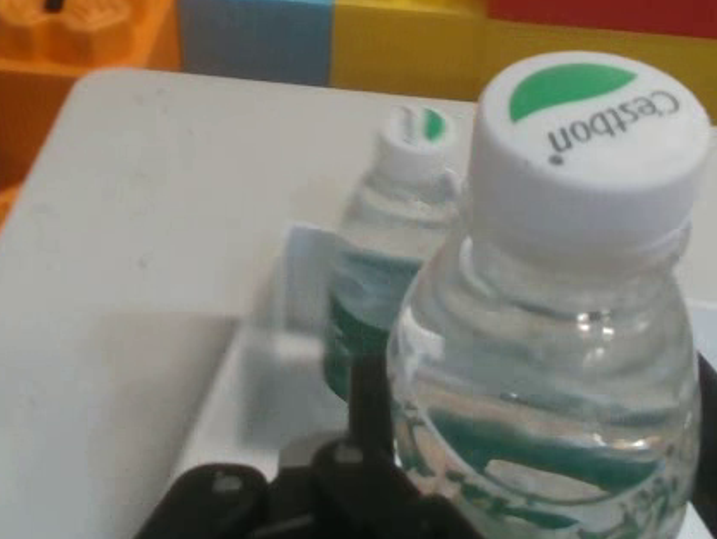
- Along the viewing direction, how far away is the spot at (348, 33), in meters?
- 1.012 m.
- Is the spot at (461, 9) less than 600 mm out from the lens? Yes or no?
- No.
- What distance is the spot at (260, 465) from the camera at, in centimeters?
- 52.1 cm.
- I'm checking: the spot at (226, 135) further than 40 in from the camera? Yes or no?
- No.
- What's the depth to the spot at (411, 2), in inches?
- 39.2 in.
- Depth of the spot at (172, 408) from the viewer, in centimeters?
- 54.4 cm.
